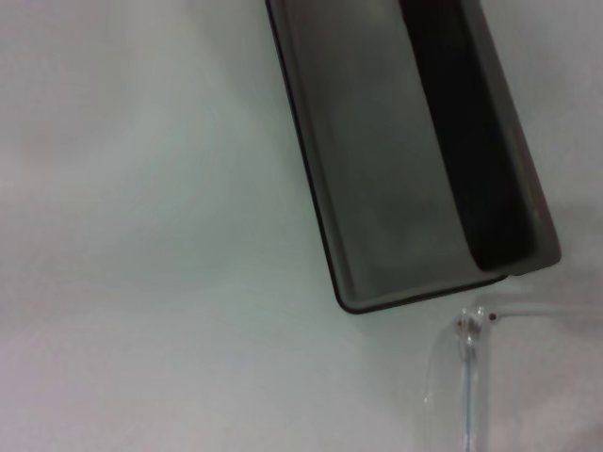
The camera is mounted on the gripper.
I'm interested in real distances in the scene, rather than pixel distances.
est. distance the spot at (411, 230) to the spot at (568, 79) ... 101 millimetres
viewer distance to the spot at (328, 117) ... 260 millimetres
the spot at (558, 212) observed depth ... 248 millimetres
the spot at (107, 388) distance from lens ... 240 millimetres
